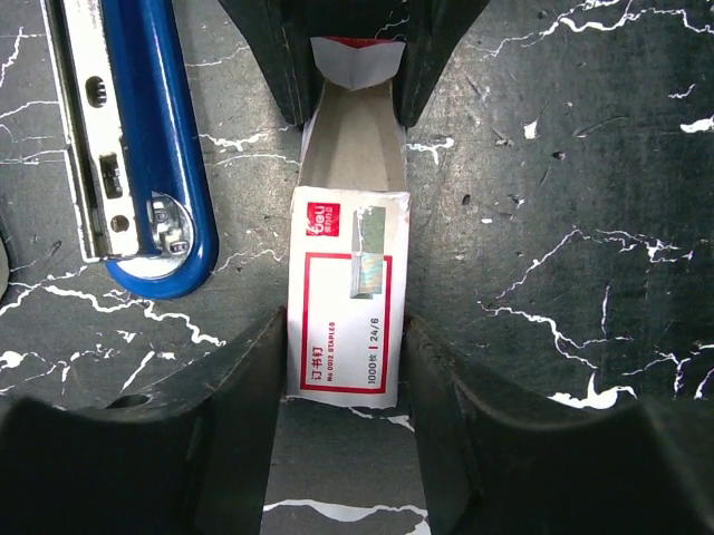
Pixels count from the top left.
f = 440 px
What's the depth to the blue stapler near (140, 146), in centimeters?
12.7 centimeters.
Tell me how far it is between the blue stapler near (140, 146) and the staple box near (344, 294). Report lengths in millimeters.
74 millimeters.
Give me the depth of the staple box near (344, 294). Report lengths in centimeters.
13.4 centimeters.
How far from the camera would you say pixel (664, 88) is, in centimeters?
14.9 centimeters.
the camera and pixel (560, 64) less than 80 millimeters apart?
No.
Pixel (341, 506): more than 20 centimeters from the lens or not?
No.
